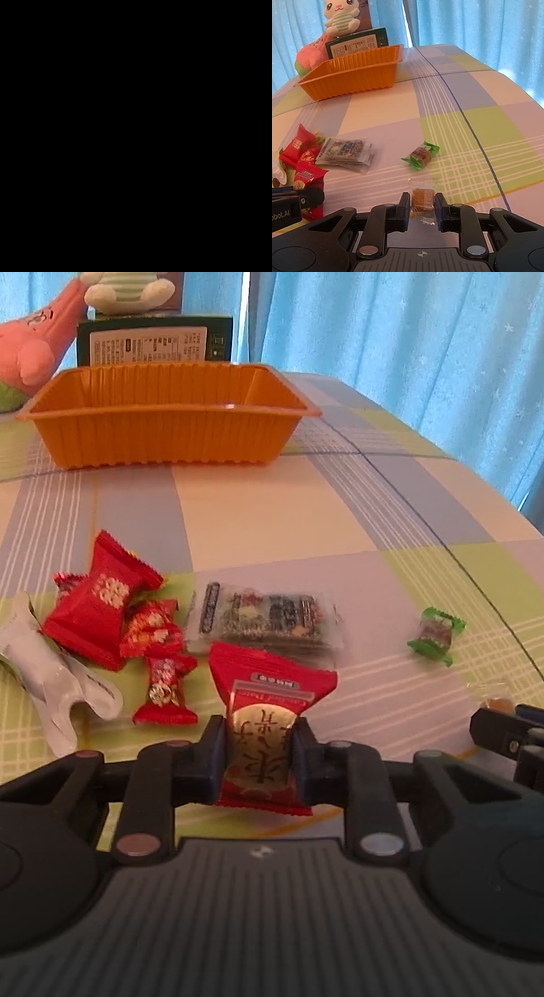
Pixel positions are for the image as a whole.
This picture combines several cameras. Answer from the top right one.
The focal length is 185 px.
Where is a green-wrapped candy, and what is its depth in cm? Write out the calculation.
Pixel: (421, 156)
Edge pixels: (410, 164), (436, 145)
Span in the image = √((436 − 410)² + (164 − 145)²) = 32 px
True span ≈ 3.9 cm
Depth = focal length × true span ÷ span in the image = 185 × 3.9 ÷ 32 = 22.5 cm
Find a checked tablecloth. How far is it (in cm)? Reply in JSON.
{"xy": [484, 121], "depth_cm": 28.1}
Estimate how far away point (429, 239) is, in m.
0.16
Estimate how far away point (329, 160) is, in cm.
22.8
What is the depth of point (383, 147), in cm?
26.0
